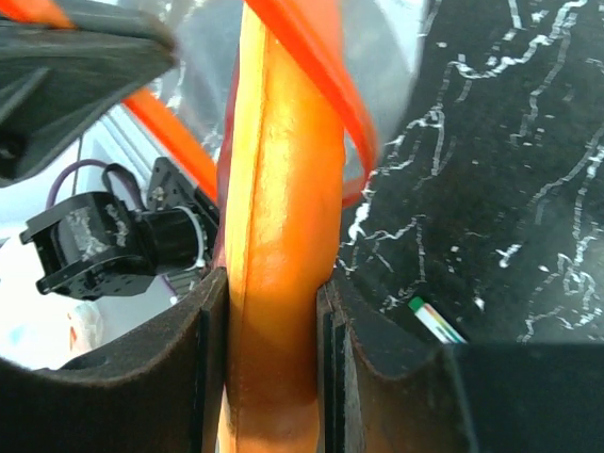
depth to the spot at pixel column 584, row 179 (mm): 224
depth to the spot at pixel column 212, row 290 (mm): 116
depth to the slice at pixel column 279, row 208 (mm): 117
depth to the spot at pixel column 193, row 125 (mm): 453
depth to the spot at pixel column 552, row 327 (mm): 244
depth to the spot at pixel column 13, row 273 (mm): 360
